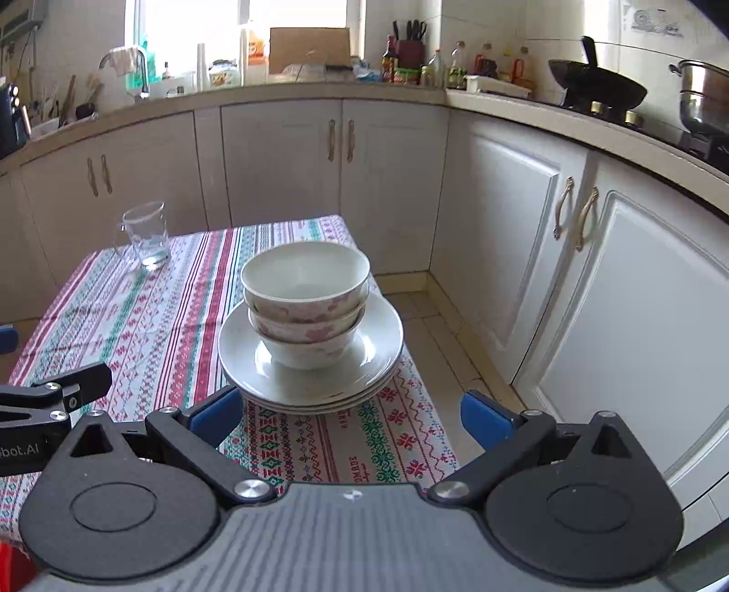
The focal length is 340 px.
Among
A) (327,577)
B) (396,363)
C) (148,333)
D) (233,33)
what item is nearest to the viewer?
(327,577)

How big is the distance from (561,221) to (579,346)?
0.28m

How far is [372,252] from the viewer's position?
1289 millimetres

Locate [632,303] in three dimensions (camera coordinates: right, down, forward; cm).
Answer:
(51.4, -1.8, 47.0)

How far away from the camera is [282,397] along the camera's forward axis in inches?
11.30

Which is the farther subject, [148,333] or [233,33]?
[233,33]

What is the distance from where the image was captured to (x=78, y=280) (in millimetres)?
487

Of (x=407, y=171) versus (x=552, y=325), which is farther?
(x=407, y=171)

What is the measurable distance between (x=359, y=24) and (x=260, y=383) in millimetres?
1625

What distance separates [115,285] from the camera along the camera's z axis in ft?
1.55

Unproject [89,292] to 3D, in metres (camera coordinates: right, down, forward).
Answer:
(-0.457, -0.036, 0.455)

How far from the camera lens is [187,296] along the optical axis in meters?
0.45

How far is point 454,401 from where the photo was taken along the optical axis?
999mm

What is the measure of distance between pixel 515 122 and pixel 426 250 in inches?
27.41

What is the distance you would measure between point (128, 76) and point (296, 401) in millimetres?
1628

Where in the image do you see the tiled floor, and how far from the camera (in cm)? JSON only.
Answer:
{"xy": [437, 328], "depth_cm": 126.1}

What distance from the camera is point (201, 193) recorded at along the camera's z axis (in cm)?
99.6

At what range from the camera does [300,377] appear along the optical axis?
0.32 meters
